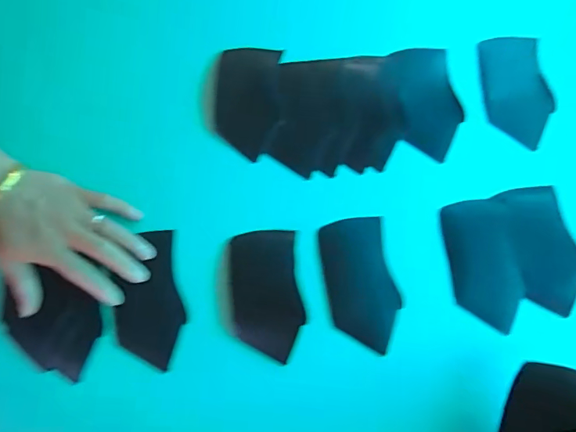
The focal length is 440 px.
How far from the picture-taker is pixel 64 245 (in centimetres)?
40.0

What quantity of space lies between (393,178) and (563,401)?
9.57 inches

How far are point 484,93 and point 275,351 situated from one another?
14.31 inches

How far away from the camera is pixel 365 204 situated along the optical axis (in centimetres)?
46.3

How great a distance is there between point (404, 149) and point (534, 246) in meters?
0.17

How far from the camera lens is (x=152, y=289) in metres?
0.42

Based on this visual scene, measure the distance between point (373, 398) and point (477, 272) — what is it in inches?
6.44

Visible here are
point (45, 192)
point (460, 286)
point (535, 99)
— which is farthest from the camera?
point (535, 99)

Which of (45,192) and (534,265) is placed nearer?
(45,192)

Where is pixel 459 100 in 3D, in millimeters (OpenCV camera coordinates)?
(186, -126, 492)

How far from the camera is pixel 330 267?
0.45 m

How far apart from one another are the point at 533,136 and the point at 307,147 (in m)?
0.25

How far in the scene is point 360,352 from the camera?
1.426 feet

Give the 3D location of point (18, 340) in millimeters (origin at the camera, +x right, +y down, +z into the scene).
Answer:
(-260, 120, 408)

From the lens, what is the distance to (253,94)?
0.47 meters

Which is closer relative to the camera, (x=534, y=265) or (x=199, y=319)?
(x=199, y=319)

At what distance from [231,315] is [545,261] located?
32.1cm

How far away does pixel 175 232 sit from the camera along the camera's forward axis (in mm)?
440

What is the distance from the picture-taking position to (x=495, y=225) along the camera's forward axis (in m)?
0.47

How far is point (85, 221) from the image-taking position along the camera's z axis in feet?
1.34

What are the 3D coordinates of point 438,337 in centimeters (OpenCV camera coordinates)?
(14.6, 11.9, 44.5)

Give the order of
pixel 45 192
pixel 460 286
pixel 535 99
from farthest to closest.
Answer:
1. pixel 535 99
2. pixel 460 286
3. pixel 45 192

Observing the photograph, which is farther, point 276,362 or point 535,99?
point 535,99
